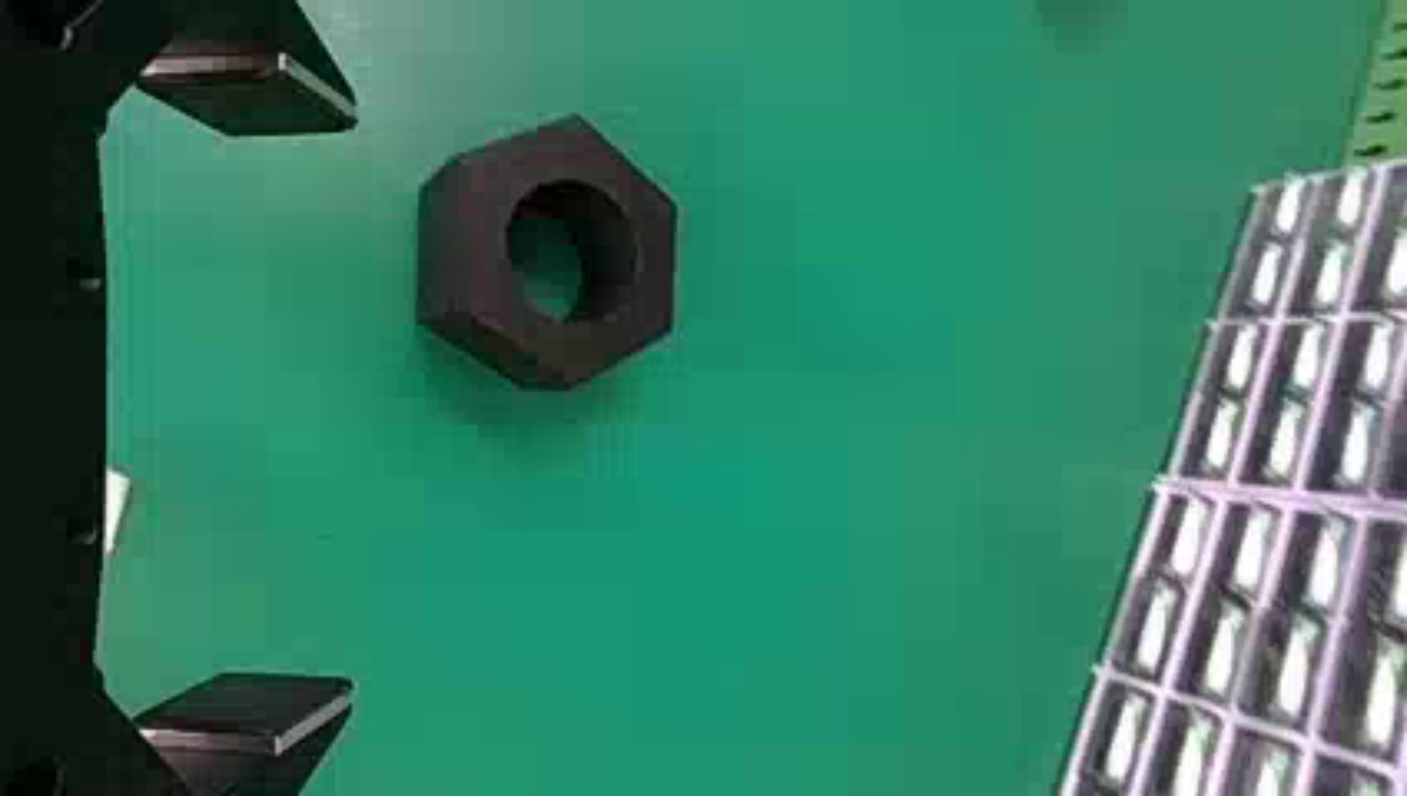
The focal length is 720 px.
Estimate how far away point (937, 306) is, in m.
0.441
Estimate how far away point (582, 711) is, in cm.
31.1
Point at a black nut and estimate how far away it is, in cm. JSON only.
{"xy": [555, 174], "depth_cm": 25.0}
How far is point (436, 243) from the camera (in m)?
0.248
